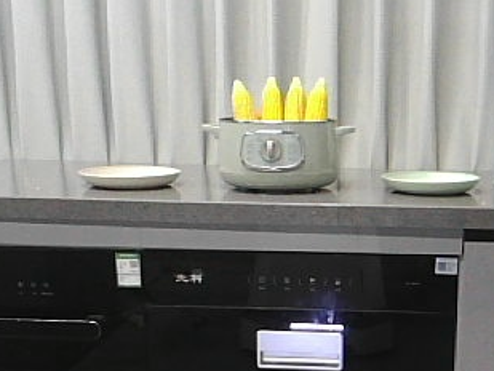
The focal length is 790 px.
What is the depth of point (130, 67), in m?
1.992
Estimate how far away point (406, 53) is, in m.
1.960
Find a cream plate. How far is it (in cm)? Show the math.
Location: (115, 178)
Opposite edges: (82, 176), (178, 176)
Size in the image = 178 − 82 = 96 px
Physical size ≈ 18.1 cm
Depth = focal length × physical size ÷ size in the image = 790 × 18.1 ÷ 96 = 148.9 cm
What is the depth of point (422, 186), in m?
1.523
